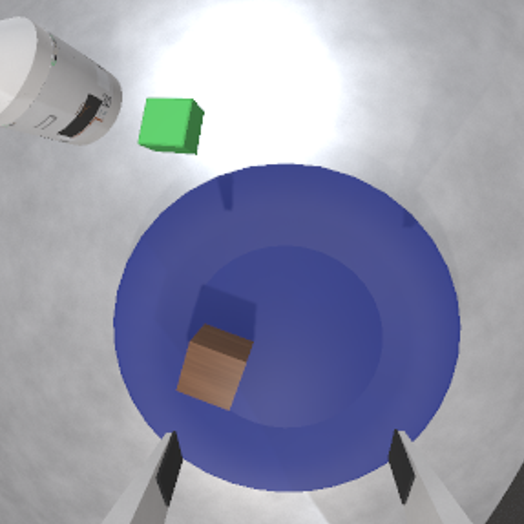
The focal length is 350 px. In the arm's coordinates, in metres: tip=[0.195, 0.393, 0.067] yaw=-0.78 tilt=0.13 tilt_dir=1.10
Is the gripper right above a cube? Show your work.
Cube: pixel (214, 366)
Where the gripper would land: (291, 341)
Error right in the image ≈ -0.047 m
Error up in the image ≈ -0.003 m
Image right, in the arm's axes = (cos(yaw), sin(yaw)) = (cos(-0.78), sin(-0.78)) = (0.711, -0.703)
Image up, in the arm's axes = (-sin(yaw), cos(yaw)) = (0.703, 0.711)
Move = error right × image right + error up × image up = -0.047 × (0.711, -0.703) + (-0.003) × (0.703, 0.711) = (-0.036, 0.031) m
Target = tip + move = (0.195, 0.393) + (-0.036, 0.031) = (0.159, 0.424) m
Distance to move = √((-0.036)² + 0.031²) = 0.048 m
Lined up (within 0.02 m)? 0.048 ≥ 0.02, so no
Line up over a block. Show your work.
Block: pixel (170, 125)
Where the gripper would land: (291, 341)
Error right in the image ≈ -0.072 m
Error up in the image ≈ 0.145 m
Image right, in the arm's axes = (cos(yaw), sin(yaw)) = (cos(-0.78), sin(-0.78)) = (0.711, -0.703)
Image up, in the arm's axes = (-sin(yaw), cos(yaw)) = (0.703, 0.711)
Move = error right × image right + error up × image up = -0.072 × (0.711, -0.703) + 0.145 × (0.703, 0.711) = (0.051, 0.154) m
Target = tip + move = (0.195, 0.393) + (0.051, 0.154) = (0.246, 0.547) m
Distance to move = √(0.051² + 0.154²) = 0.162 m
Already lined up (within 0.02 m)? 0.162 ≥ 0.02, so no
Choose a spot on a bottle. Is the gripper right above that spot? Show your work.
Bottle: pixel (22, 79)
Where the gripper would land: (291, 341)
Error right in the image ≈ -0.129 m
Error up in the image ≈ 0.165 m
Image right, in the arm's axes = (cos(yaw), sin(yaw)) = (cos(-0.78), sin(-0.78)) = (0.711, -0.703)
Image up, in the arm's axes = (-sin(yaw), cos(yaw)) = (0.703, 0.711)
Move = error right × image right + error up × image up = -0.129 × (0.711, -0.703) + 0.165 × (0.703, 0.711) = (0.024, 0.208) m
Target = tip + move = (0.195, 0.393) + (0.024, 0.208) = (0.219, 0.601) m
Distance to move = √(0.024² + 0.208²) = 0.209 m
Lined up (within 0.02 m)? 0.209 ≥ 0.02, so no
